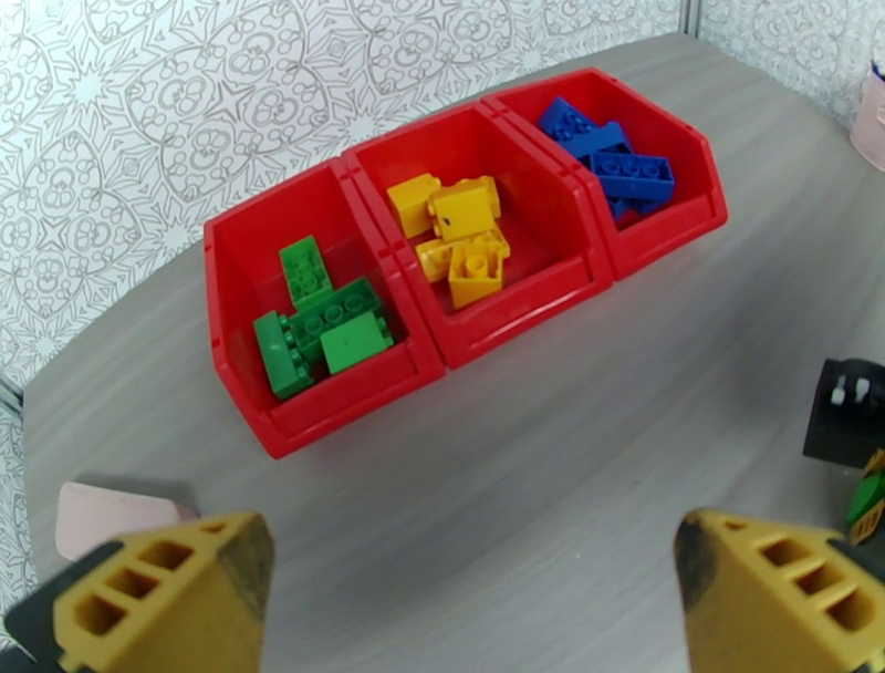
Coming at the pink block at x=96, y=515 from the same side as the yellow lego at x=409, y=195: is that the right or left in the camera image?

right

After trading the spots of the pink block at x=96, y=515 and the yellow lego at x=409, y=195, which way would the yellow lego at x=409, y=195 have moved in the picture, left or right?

left

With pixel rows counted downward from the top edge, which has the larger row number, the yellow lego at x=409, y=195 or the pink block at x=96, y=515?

the pink block

